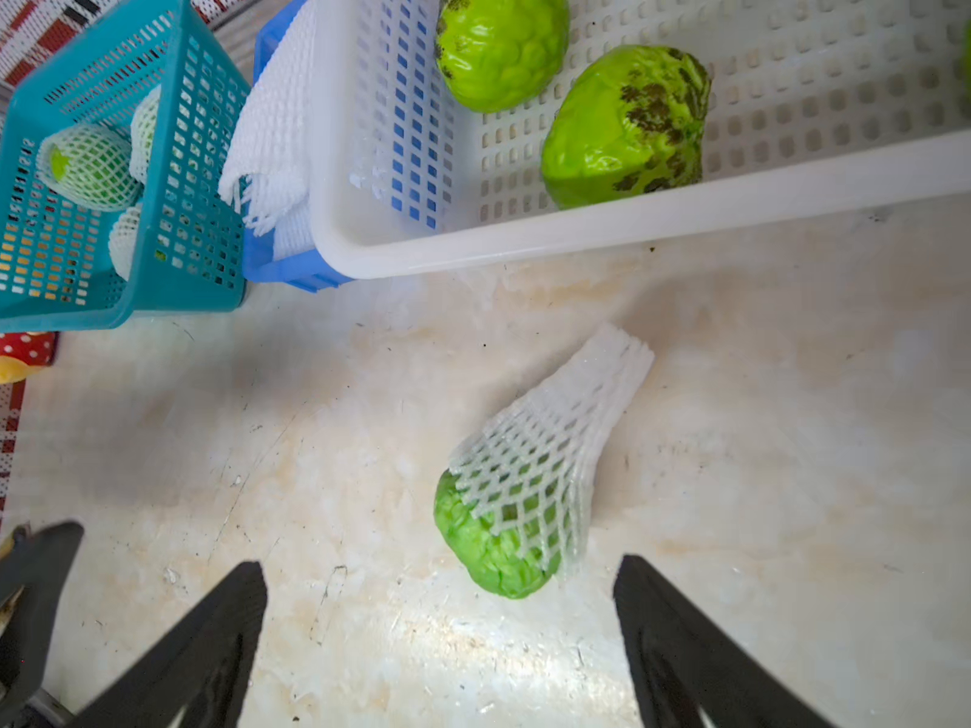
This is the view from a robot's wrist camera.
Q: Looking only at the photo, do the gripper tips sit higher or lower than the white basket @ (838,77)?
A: lower
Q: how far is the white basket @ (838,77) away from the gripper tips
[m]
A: 0.267 m
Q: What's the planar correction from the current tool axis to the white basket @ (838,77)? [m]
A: 0.184 m right, 0.112 m up
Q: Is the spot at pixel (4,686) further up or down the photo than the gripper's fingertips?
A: down
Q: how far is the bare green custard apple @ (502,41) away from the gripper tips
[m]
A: 0.234 m
